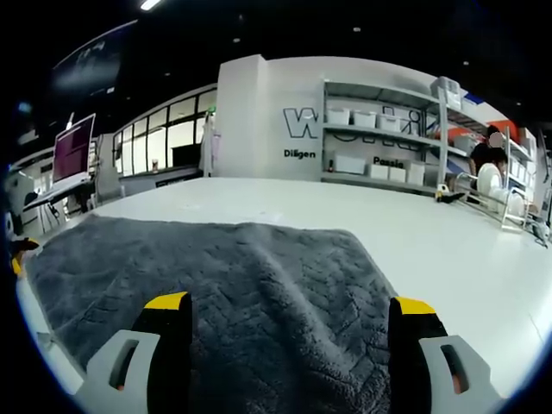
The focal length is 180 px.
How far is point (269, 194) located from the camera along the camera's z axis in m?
0.615

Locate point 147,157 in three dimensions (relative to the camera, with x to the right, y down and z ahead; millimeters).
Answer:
(-4049, -1713, 3993)

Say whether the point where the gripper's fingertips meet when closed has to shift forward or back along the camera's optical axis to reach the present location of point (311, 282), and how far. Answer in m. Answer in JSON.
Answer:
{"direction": "forward", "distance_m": 0.052}

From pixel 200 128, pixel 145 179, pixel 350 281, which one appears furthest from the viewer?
pixel 200 128

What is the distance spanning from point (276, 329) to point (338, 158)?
224.3cm

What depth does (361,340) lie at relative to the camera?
0.106m

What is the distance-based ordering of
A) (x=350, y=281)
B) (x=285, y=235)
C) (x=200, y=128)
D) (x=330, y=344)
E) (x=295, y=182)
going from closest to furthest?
(x=330, y=344) < (x=350, y=281) < (x=285, y=235) < (x=295, y=182) < (x=200, y=128)

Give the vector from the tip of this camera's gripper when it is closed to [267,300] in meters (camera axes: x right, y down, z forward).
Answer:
(-0.029, 0.022, 0.027)

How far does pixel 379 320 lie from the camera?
12.1 centimetres

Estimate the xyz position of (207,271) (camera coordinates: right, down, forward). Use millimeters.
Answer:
(-91, 64, 190)

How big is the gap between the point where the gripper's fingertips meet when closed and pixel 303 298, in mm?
35

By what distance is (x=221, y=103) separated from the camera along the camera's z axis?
7.761 ft

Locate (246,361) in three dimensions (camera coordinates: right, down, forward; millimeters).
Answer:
(-27, 99, 93)

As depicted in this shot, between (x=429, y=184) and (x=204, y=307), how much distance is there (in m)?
2.750

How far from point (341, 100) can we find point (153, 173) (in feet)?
8.882

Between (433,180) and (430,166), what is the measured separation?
0.197 m

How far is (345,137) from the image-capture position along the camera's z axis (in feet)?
7.569

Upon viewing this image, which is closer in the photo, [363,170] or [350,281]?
[350,281]

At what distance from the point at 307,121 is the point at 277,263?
2619 mm

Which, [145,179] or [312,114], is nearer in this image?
[145,179]

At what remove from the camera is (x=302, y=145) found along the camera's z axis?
251.3 cm

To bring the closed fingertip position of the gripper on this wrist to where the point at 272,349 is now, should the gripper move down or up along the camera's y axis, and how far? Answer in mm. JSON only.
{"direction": "down", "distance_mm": 40}

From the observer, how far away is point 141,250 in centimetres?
21.2

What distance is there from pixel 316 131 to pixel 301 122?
259 millimetres

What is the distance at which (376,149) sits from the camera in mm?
2245

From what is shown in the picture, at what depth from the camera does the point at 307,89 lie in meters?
2.226

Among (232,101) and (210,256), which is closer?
(210,256)
